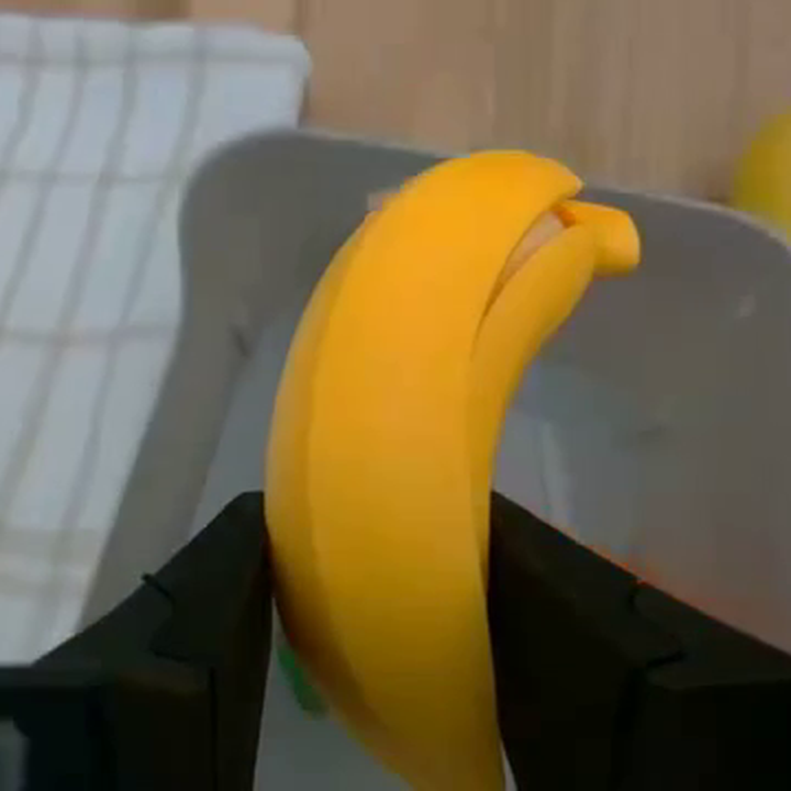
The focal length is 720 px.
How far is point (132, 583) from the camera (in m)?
0.173
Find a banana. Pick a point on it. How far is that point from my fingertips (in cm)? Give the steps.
Where the fingertips would meet: at (365, 522), depth ≈ 10.9 cm
Banana: at (416, 440), depth ≈ 8.3 cm
Ahead = object depth − fingertip depth = 8.3 − 10.9 = -2.6 cm
Right of the fingertips ≈ 0.3 cm
Down from the fingertips ≈ -1.4 cm
Straight-line distance = √(ahead² + right² + down²) = √((-2.6)² + 0.3² + (-1.4)²) = 3.0 cm
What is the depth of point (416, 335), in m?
0.087
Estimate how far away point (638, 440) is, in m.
0.211
